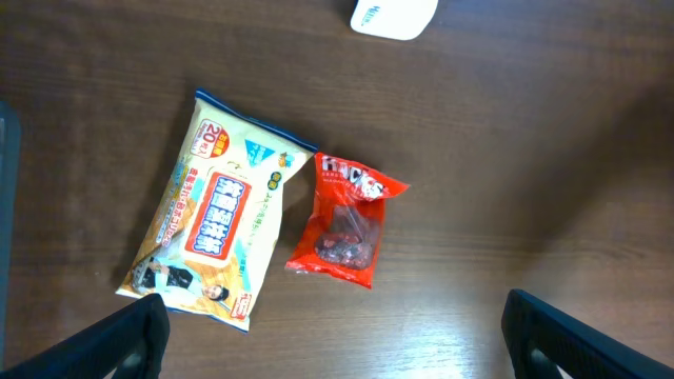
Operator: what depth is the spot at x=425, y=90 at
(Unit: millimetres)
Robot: 444 mm
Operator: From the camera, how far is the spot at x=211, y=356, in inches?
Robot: 14.7 in
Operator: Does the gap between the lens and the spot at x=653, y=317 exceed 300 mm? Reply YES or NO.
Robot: YES
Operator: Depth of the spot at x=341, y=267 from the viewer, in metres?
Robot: 0.371 m
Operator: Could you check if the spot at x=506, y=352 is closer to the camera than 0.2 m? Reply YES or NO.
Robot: NO
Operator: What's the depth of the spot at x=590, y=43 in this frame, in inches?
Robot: 20.3 in
